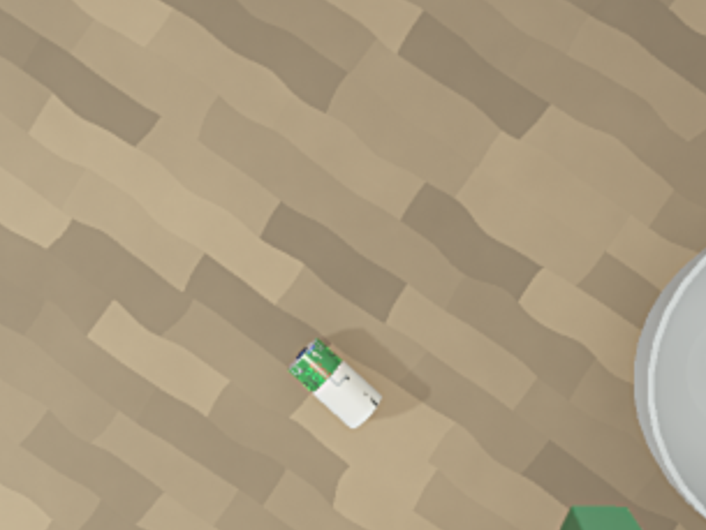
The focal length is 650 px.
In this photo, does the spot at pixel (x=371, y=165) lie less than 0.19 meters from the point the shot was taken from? No
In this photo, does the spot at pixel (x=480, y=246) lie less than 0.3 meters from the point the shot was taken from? No
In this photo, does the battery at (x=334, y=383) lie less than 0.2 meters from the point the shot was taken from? No
